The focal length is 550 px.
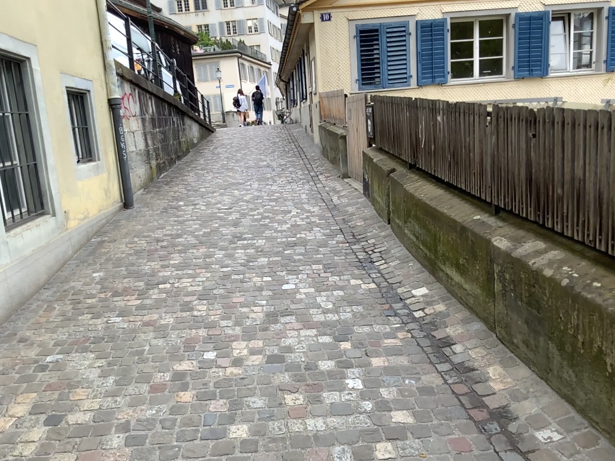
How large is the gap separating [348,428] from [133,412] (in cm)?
100

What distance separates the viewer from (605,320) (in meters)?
2.05

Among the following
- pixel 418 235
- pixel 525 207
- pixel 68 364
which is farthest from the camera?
pixel 418 235

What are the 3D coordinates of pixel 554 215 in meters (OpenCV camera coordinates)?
(1.16, -0.07, 2.57)

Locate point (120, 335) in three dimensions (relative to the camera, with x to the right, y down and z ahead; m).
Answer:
(-1.15, 0.65, 3.35)

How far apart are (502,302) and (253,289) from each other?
6.10 ft

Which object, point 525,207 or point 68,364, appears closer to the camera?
point 525,207

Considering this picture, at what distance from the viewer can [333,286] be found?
4.06 metres

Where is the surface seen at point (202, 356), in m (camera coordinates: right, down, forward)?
(-0.59, 0.71, 3.06)

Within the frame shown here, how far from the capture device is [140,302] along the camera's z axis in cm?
390

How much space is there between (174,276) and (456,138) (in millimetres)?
2442

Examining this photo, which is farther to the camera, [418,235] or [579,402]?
[418,235]

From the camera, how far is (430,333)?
3.20m

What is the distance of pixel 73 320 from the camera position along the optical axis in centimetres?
361

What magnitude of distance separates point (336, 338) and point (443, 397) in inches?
32.4

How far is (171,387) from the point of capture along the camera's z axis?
2741 millimetres

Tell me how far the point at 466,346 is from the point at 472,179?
1.08 m

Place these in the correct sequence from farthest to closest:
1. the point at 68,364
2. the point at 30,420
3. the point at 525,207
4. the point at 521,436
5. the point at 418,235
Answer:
the point at 418,235
the point at 68,364
the point at 525,207
the point at 30,420
the point at 521,436

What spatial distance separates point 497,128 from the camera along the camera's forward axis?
3.07m

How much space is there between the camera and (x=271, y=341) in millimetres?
3223

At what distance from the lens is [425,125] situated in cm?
438

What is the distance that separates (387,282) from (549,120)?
6.09 ft
